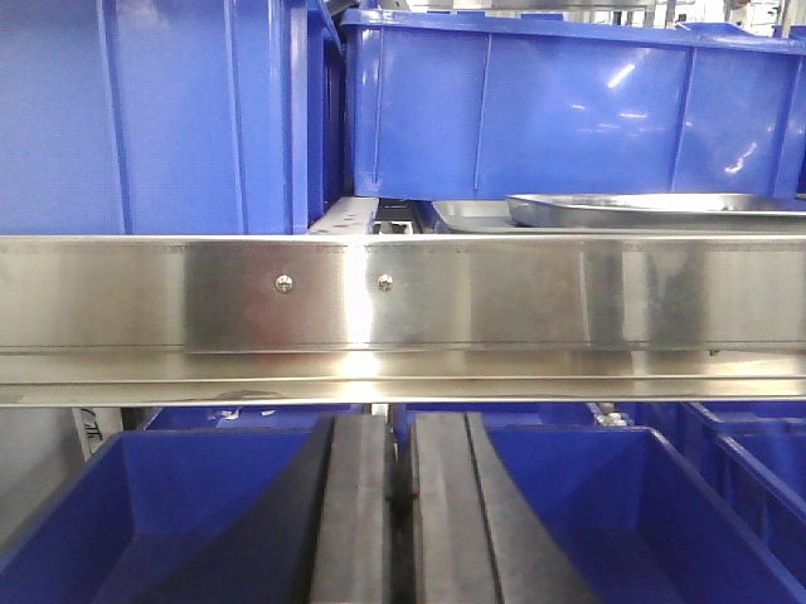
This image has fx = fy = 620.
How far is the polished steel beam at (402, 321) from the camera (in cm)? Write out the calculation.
Physical size ≈ 9.3 cm
Opposite edges: (402, 236), (403, 398)
Apparent size = √((403 - 402)² + (398 - 236)²) = 162 px
Depth = focal length · physical size / apparent size = 620 · 9.3 / 162 = 35.6 cm
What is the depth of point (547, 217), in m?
0.40
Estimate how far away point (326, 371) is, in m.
0.35
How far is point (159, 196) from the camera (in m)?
0.36
